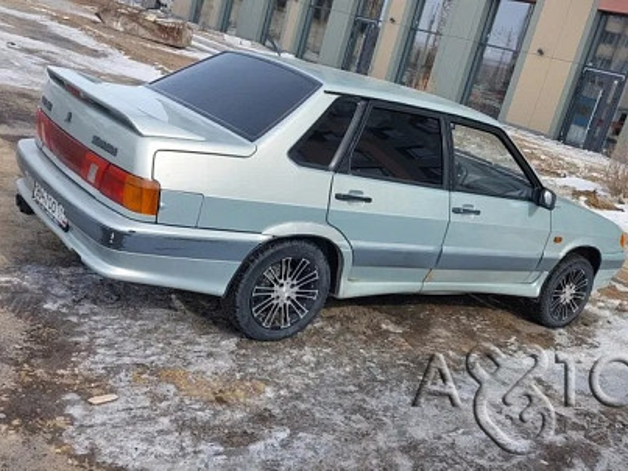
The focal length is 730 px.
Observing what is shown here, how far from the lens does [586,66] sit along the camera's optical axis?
23220 mm

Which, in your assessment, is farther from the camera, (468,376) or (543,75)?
(543,75)

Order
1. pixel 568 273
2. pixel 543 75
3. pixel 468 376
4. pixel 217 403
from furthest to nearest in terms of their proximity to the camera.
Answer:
pixel 543 75 > pixel 568 273 > pixel 468 376 > pixel 217 403

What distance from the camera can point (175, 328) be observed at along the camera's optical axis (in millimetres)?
4344

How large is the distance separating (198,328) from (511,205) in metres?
2.32

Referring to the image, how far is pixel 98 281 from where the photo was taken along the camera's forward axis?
15.5 ft

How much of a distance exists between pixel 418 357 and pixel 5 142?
5.06 metres

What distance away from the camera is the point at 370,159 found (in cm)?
436

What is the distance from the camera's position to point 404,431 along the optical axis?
12.4 feet

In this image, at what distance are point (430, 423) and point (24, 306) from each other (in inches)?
91.8

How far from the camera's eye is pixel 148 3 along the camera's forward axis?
39.4 meters

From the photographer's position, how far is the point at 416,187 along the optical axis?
179 inches

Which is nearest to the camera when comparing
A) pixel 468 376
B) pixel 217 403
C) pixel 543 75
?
pixel 217 403

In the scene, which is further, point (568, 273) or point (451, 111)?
point (568, 273)

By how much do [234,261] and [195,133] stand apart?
0.71m

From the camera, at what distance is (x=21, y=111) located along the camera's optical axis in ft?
30.7

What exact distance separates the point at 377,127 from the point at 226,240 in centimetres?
120

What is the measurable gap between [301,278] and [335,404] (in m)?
0.79

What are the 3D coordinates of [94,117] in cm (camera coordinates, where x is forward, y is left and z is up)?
(403, 117, 63)

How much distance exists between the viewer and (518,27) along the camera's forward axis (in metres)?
25.8

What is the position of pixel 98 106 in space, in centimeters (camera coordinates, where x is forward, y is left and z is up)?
(406, 116, 70)

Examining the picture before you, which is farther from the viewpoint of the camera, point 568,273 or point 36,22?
point 36,22

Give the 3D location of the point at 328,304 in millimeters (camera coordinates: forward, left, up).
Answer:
(5180, -102, -491)
